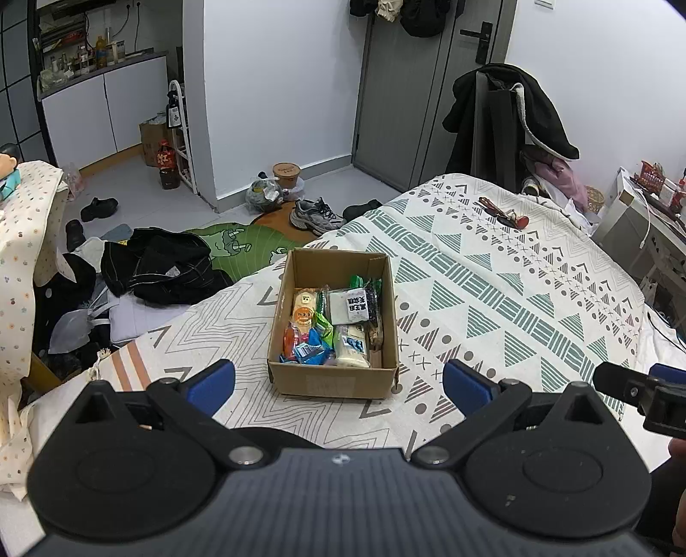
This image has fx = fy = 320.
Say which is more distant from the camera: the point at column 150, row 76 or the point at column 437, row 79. The point at column 150, row 76
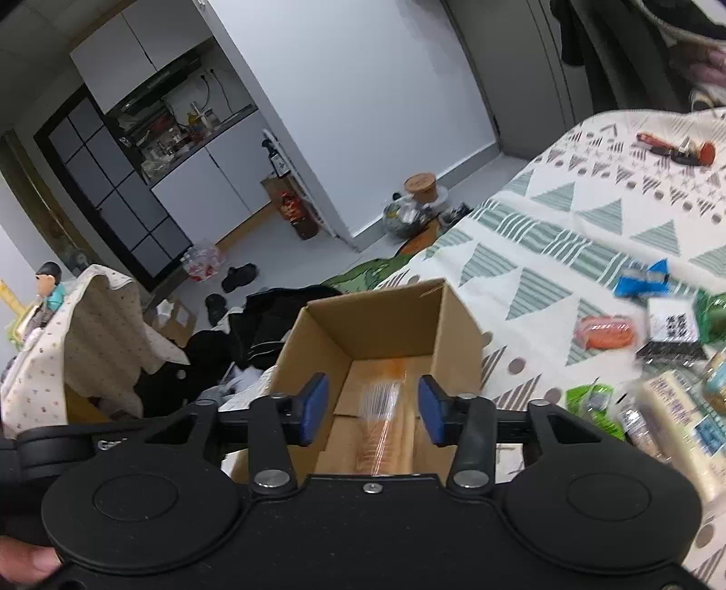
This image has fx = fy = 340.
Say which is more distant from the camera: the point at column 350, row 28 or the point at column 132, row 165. The point at column 132, row 165
